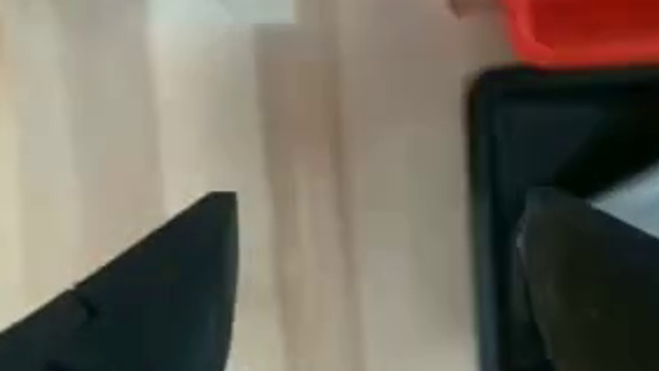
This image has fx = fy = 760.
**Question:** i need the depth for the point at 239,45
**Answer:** 22 cm

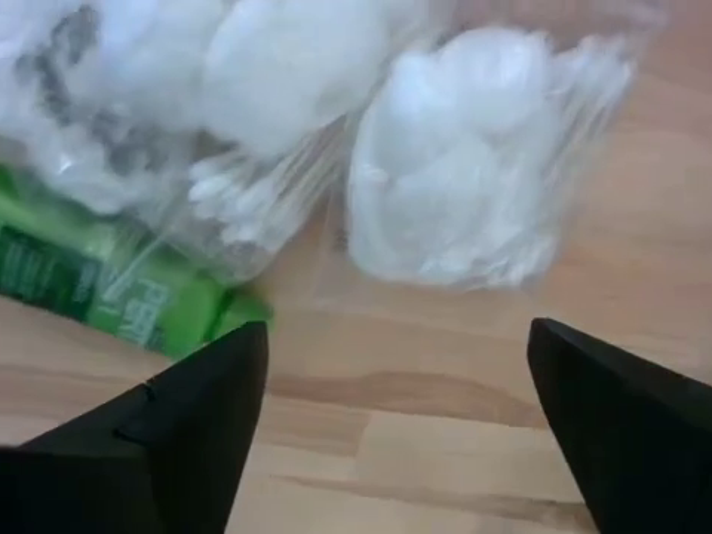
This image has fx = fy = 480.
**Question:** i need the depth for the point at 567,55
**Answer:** 14 cm

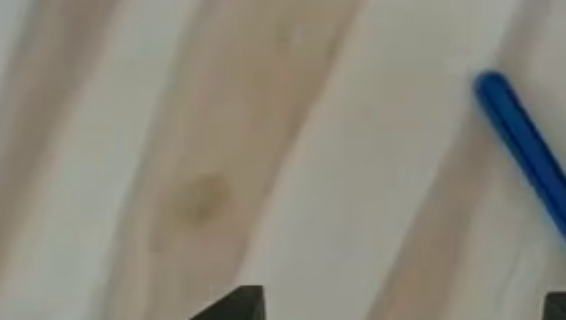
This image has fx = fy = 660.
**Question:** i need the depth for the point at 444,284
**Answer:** 22 cm

